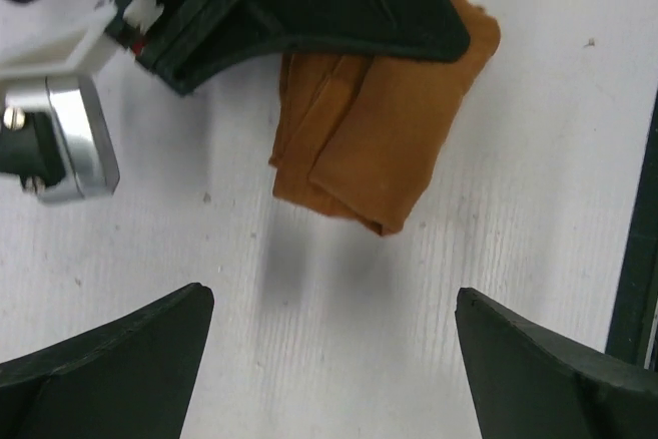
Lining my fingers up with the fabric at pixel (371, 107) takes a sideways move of 15 mm right.
